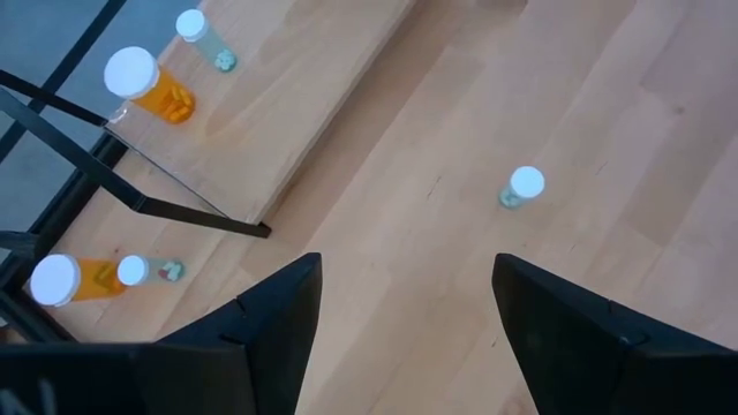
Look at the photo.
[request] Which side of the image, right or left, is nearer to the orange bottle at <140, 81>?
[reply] left
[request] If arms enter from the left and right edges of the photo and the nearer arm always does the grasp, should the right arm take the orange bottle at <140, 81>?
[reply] no
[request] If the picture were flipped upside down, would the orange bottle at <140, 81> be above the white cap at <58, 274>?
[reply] no
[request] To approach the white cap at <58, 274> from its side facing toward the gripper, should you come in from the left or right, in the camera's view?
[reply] right
